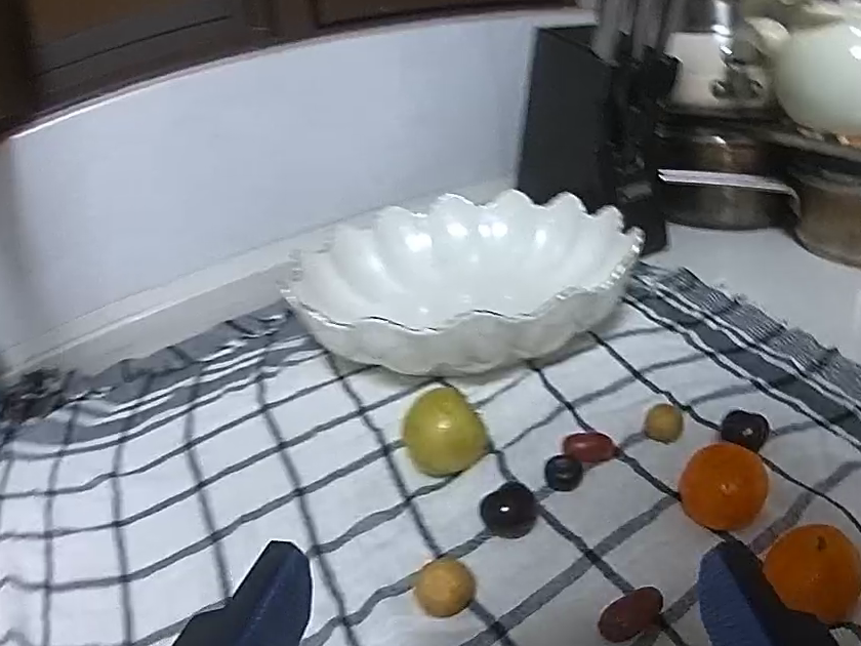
To reach the orange at pixel [816, 572], the yellow fruit at pixel [446, 438] would have to move horizontally in the image, toward the right.
the depth move for the yellow fruit at pixel [446, 438] to reach the orange at pixel [816, 572], relative to the camera, is closer
For the yellow fruit at pixel [446, 438] versus the orange at pixel [816, 572] in the camera frame, the vertical direction is up.
